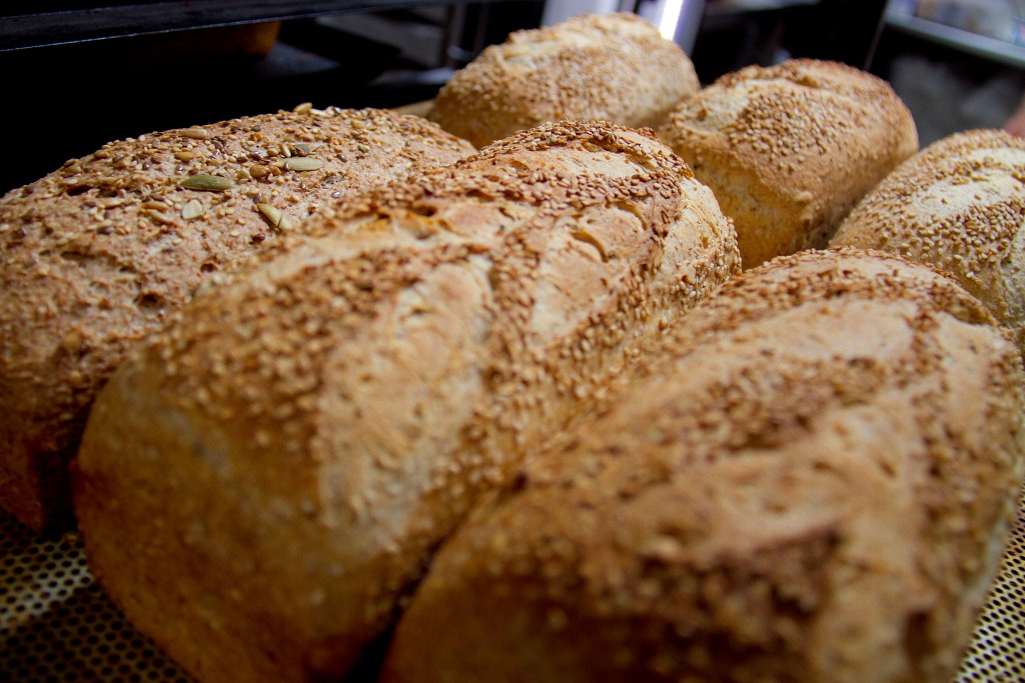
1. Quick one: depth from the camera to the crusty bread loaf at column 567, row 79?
Approx. 70.1 centimetres
